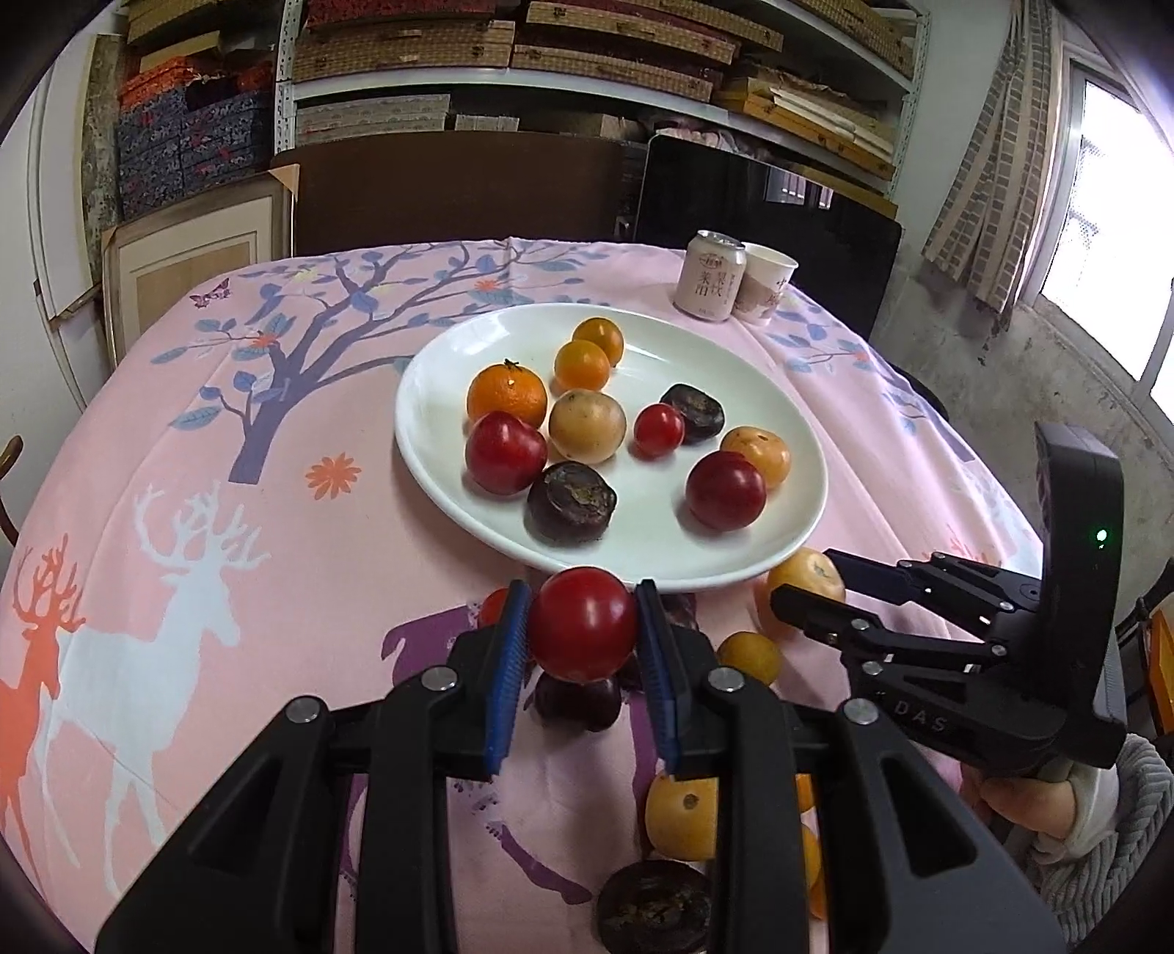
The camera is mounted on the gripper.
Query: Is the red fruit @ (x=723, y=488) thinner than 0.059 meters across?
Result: Yes
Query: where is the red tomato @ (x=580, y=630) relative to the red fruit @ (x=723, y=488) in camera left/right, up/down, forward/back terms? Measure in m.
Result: left: 0.069; down: 0.031; back: 0.111
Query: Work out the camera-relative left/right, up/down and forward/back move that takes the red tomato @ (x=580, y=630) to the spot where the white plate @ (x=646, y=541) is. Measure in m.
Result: right: 0.032; up: 0.005; forward: 0.120
